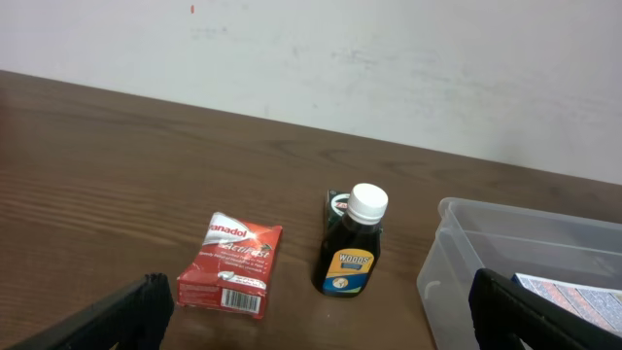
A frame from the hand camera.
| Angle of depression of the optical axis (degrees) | 32 |
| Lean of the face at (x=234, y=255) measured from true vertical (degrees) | 88 |
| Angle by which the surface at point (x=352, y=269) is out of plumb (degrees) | 2 |
